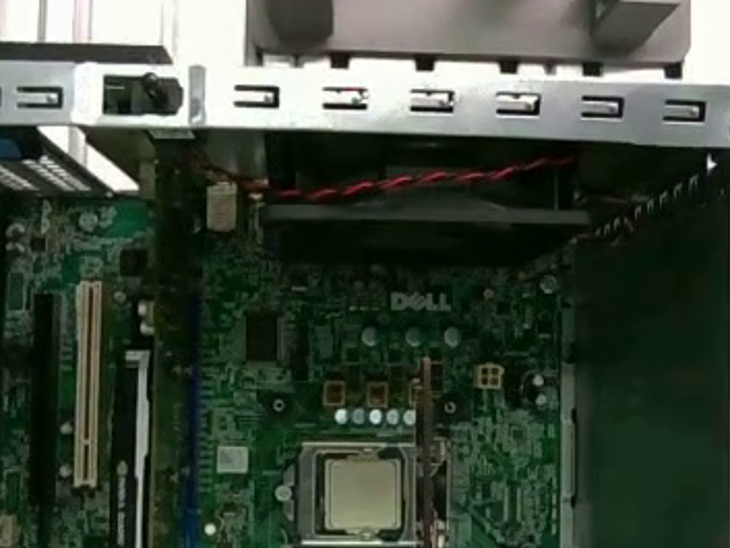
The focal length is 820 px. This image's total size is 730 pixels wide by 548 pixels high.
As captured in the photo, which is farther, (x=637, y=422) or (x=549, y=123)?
(x=637, y=422)

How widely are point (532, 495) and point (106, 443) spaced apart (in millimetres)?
185

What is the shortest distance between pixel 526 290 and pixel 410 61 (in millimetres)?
120

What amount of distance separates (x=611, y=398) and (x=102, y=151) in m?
0.208

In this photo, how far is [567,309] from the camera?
14.60 inches

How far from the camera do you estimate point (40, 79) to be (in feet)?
0.682

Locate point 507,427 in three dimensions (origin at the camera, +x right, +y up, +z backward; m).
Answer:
(0.063, -0.068, -0.359)

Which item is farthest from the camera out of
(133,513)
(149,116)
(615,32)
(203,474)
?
(615,32)

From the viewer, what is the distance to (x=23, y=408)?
0.350 metres

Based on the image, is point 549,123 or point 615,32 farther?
point 615,32

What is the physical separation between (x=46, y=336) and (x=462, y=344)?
0.180 metres

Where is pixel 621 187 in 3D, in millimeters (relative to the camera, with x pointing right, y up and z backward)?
(86, 29, -277)

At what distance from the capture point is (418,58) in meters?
0.392

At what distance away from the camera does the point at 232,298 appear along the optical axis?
36.1 cm

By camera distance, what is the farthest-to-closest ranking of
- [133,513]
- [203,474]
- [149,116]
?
[203,474]
[133,513]
[149,116]

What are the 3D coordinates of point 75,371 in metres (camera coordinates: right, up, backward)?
(-0.124, -0.042, -0.350)

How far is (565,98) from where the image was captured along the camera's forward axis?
0.701ft

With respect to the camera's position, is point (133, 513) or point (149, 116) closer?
point (149, 116)

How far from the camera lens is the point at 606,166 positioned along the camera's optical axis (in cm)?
24.3

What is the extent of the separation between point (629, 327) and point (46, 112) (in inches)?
8.28

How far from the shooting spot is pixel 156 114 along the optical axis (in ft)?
0.686

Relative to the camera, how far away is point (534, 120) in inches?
8.38

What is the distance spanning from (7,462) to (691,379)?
0.277 metres
